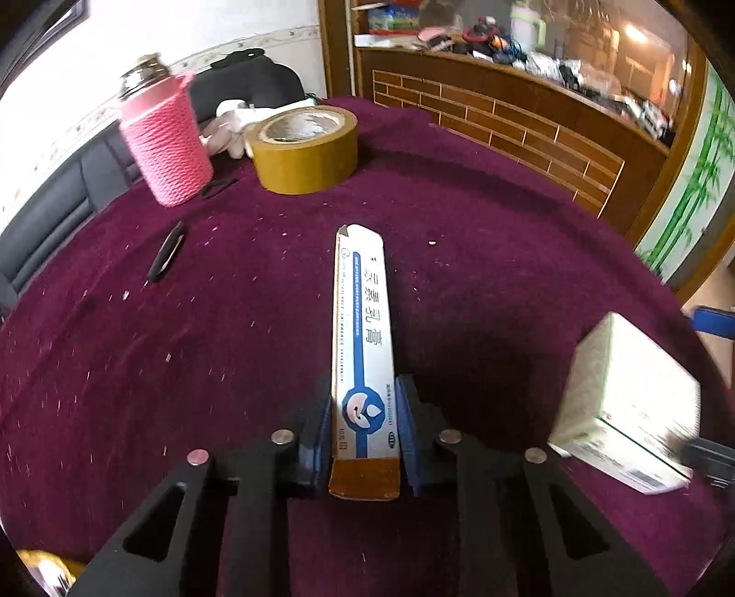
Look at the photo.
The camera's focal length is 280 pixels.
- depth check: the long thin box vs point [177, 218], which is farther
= point [177, 218]
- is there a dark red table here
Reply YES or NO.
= YES.
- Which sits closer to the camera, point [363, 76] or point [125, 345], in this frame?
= point [125, 345]
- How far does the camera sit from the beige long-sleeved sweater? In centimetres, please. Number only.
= Can't see any beige long-sleeved sweater.
